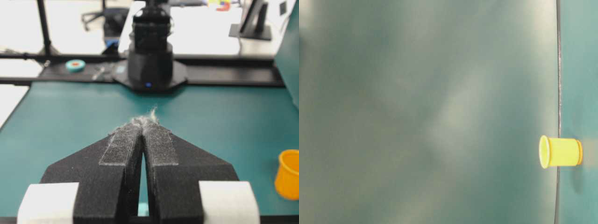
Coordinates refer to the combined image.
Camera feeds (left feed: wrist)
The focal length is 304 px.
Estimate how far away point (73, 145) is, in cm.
58.8
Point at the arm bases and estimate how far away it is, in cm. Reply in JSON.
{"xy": [150, 60], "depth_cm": 75.0}
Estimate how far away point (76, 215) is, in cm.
7.8
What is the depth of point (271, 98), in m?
0.77
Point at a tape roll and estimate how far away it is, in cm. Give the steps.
Location: (74, 65)
Opposite edges: (65, 66), (85, 66)
Span in pixels = 85 − 65 = 20 px
Physical span ≈ 5.5 cm
Depth = focal length × physical span / span in pixels = 304 × 5.5 / 20 = 83.6 cm
